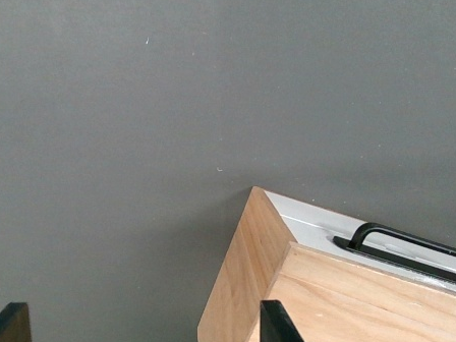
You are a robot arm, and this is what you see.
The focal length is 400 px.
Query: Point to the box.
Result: (x=250, y=305)
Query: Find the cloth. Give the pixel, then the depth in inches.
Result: The camera can't see the cloth from here.
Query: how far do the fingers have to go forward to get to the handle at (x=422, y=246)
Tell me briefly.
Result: Estimated 11.7 in.
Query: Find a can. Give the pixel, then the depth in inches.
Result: I can't answer that: there isn't a can in the photo.
